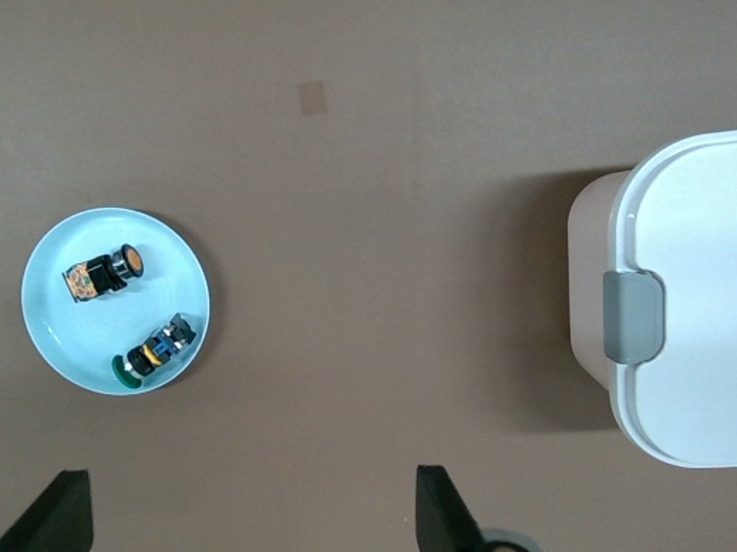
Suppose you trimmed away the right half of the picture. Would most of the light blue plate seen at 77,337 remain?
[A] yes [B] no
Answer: [A]
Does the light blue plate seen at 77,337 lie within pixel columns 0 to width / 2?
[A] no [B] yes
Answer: [B]
